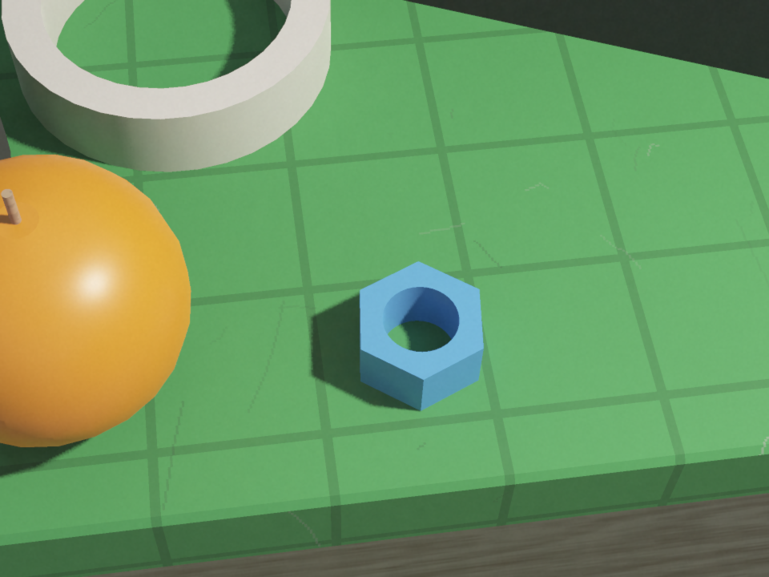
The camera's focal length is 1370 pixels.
| the nut seen at (423, 304) est. width (cm) | 3 |
| camera-to-nut seen at (423, 304) distance (cm) | 38 |
